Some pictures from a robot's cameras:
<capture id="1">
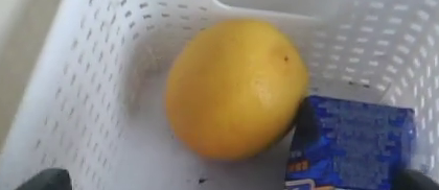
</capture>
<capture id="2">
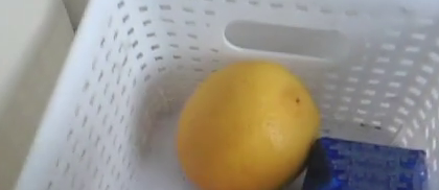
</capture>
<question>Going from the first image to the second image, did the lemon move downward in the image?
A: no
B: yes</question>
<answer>B</answer>
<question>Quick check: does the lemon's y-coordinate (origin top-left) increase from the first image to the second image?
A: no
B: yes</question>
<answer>B</answer>
